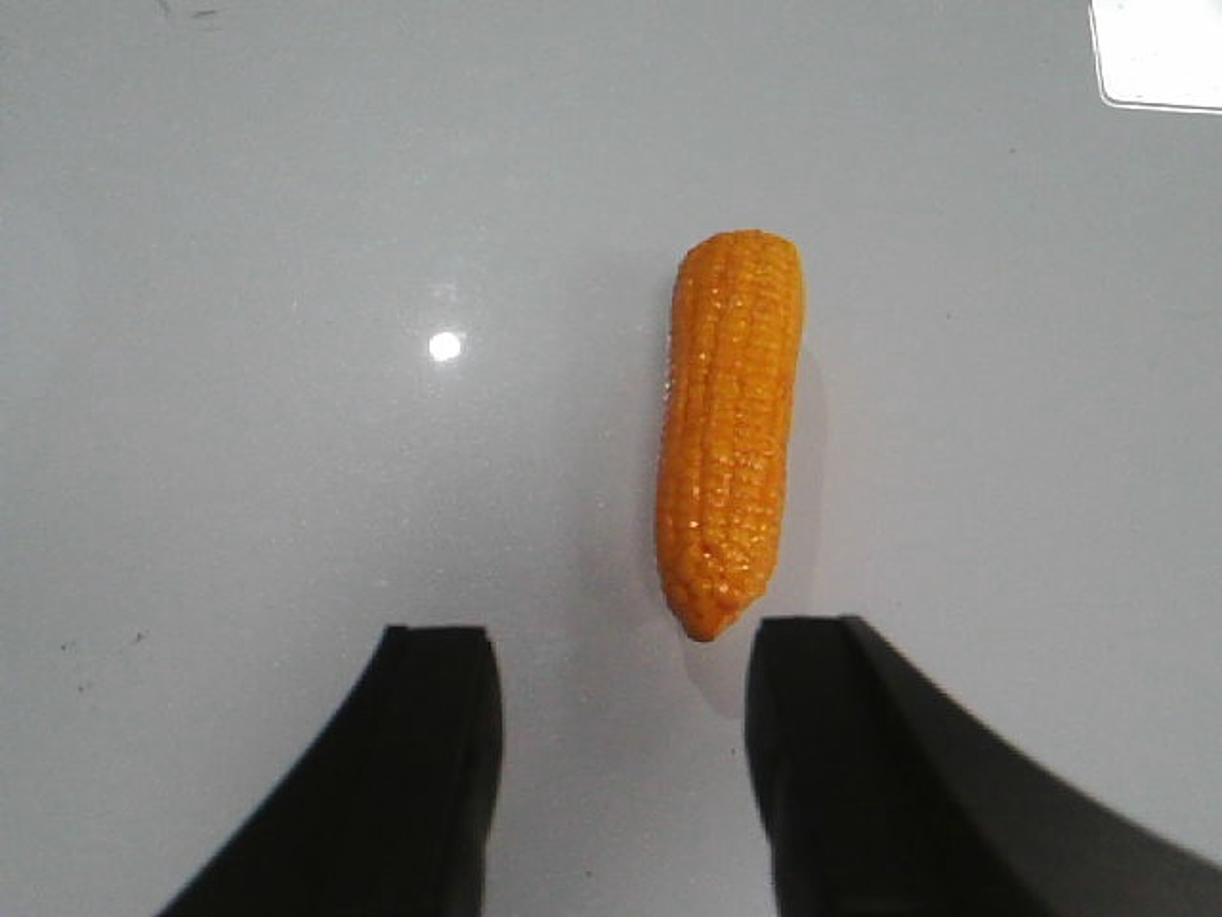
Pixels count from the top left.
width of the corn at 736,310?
approx. 37 mm
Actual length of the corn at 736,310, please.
approx. 132 mm
